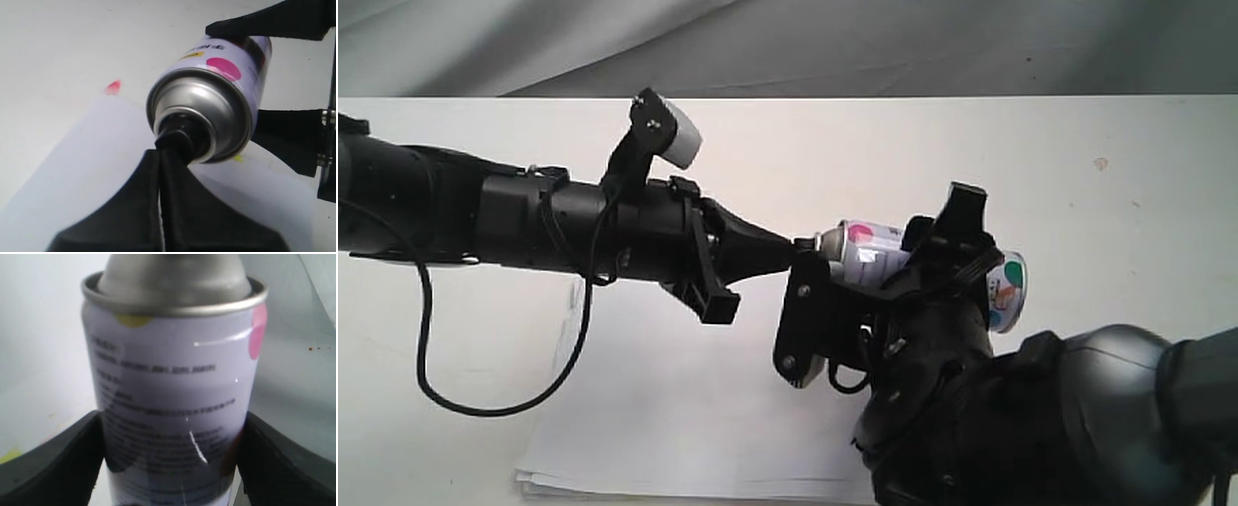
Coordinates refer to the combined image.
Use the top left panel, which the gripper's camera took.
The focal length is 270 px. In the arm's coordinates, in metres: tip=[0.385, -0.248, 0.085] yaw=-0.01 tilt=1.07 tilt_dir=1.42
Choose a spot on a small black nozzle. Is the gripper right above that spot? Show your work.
Small black nozzle: pixel (182, 135)
Where the gripper would land: (124, 240)
Offset right in the picture ≈ 0.005 m
Offset up in the picture ≈ 0.014 m
Picture right, in the arm's axes = (cos(yaw), sin(yaw)) = (cos(-0.01), sin(-0.01)) = (1.000, -0.010)
Picture up, in the arm's axes = (-sin(yaw), cos(yaw)) = (0.010, 1.000)
Move = offset right · picture right + offset up · picture up = 0.005 · (1.000, -0.010) + 0.014 · (0.010, 1.000) = (0.005, 0.014) m
Target = tip + move = (0.385, -0.248) + (0.005, 0.014) = (0.390, -0.234) m
Length of the move = √(0.005² + 0.014²) = 0.015 m
Lined up (within 0.02 m)? 0.015 < 0.02, so yes
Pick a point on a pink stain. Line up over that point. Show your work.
Pink stain: pixel (113, 86)
Where the gripper would land: (124, 240)
Offset right in the picture ≈ -0.024 m
Offset up in the picture ≈ 0.162 m
Picture right, in the arm's axes = (cos(yaw), sin(yaw)) = (cos(-0.01), sin(-0.01)) = (1.000, -0.010)
Picture up, in the arm's axes = (-sin(yaw), cos(yaw)) = (0.010, 1.000)
Move = offset right · picture right + offset up · picture up = -0.024 · (1.000, -0.010) + 0.162 · (0.010, 1.000) = (-0.022, 0.162) m
Target = tip + move = (0.385, -0.248) + (-0.022, 0.162) = (0.363, -0.086) m
Length of the move = √((-0.022)² + 0.162²) = 0.163 m
Lined up to begin with (within 0.02 m)? 0.163 ≥ 0.02, so no
